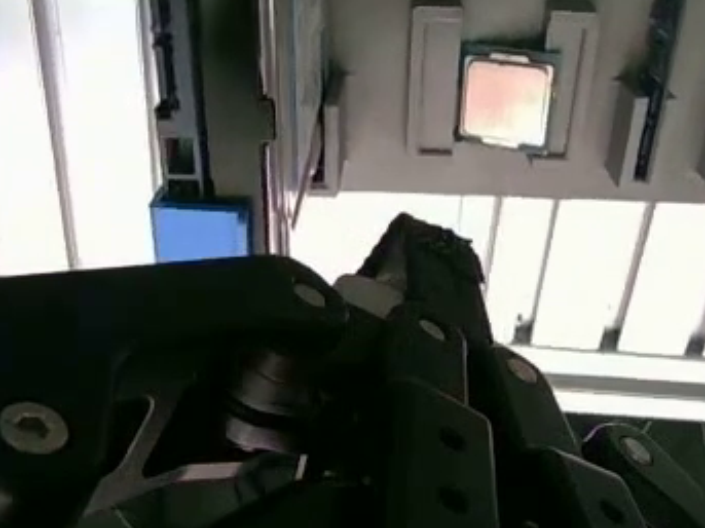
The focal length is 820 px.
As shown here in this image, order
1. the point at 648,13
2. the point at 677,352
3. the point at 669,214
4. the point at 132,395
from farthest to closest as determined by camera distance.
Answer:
the point at 677,352, the point at 669,214, the point at 648,13, the point at 132,395

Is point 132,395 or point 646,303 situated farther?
point 646,303

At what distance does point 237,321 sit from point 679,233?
0.29 metres

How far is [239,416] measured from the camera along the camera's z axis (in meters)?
0.11

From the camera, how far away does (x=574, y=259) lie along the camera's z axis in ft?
1.15

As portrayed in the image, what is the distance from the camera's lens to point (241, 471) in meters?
0.11

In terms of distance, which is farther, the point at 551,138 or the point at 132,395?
the point at 551,138

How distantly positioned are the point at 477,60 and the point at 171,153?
161 mm

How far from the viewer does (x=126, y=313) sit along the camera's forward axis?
0.302ft

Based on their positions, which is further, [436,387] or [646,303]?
[646,303]

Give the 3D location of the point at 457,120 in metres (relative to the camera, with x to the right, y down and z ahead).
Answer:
(0.040, -0.054, 0.311)

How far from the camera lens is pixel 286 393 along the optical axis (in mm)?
108

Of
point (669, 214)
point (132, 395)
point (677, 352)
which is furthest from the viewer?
point (677, 352)

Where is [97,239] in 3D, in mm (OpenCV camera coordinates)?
(-110, -10, 357)

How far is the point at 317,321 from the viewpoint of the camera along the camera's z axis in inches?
4.20

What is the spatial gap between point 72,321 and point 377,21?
234 mm

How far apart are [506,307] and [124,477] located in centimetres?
28.6

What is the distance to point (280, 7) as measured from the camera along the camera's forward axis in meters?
0.17

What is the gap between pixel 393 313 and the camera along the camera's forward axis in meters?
0.12

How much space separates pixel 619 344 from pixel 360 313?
0.28 m

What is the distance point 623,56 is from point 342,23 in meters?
0.10

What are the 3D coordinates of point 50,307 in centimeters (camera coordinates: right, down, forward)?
(-3.2, 0.5, 8.7)

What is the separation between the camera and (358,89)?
0.31 metres
